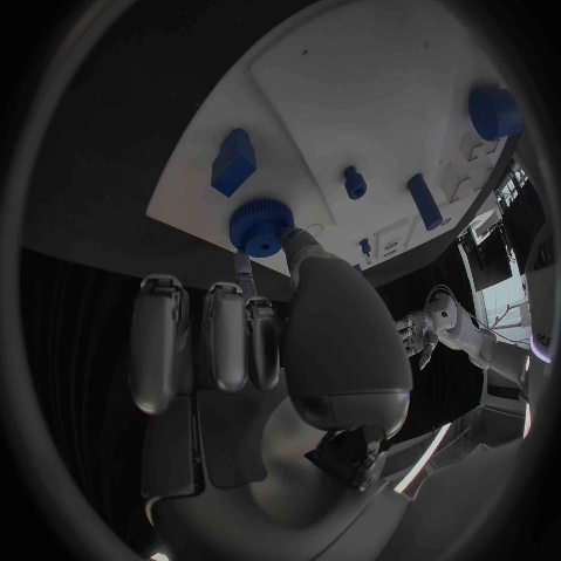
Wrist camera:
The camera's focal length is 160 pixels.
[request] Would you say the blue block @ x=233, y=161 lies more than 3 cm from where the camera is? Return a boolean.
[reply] True
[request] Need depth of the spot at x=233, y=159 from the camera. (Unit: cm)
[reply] Approx. 6.1 cm
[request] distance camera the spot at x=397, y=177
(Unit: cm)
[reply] Approx. 9.6 cm
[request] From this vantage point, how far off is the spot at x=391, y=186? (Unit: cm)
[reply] Approx. 10.5 cm
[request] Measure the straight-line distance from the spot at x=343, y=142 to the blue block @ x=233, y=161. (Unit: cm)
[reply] Approx. 6.1 cm
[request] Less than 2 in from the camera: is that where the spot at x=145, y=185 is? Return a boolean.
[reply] False
